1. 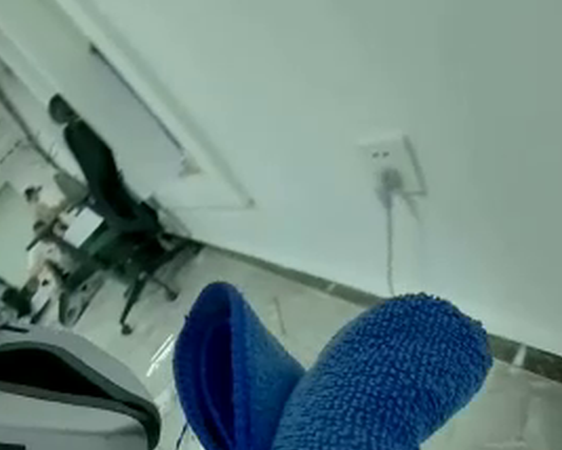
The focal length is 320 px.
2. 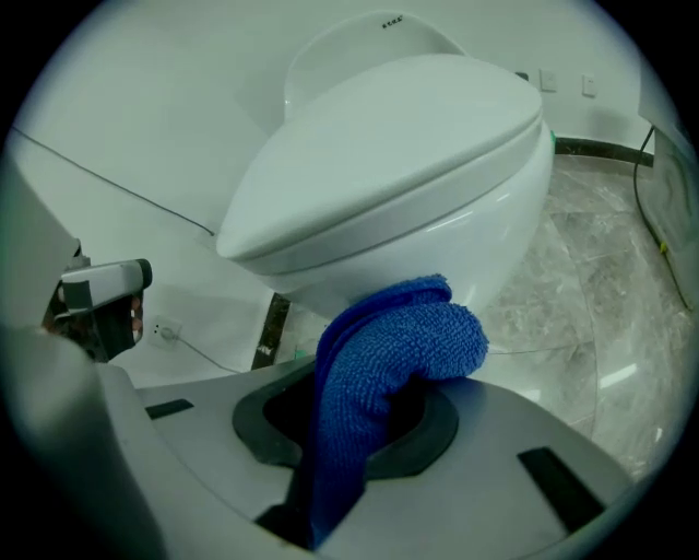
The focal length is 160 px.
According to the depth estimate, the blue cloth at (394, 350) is 6cm from the camera.
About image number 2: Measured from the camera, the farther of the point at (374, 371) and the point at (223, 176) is the point at (223, 176).
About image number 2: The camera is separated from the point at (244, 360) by 52cm.
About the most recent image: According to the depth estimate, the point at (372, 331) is 7cm from the camera.
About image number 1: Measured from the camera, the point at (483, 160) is 34cm away.
